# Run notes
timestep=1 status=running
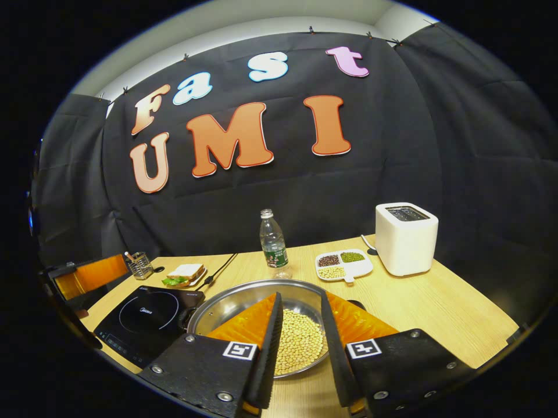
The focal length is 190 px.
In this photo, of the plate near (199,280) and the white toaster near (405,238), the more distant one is the plate.
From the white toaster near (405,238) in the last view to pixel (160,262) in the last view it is 912 millimetres.
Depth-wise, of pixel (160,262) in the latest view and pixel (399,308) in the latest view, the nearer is pixel (399,308) in the latest view.
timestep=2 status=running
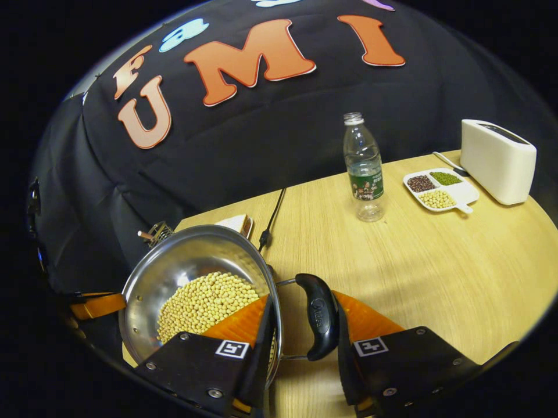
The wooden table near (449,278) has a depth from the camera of 166 millimetres.
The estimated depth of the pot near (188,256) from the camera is 233 millimetres.
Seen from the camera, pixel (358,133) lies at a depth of 246 millimetres.
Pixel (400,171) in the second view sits 426 millimetres from the camera.
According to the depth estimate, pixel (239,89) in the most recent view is 440 millimetres from the camera.
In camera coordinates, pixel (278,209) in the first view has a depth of 746 millimetres.
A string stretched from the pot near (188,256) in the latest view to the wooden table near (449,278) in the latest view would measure 383 millimetres.
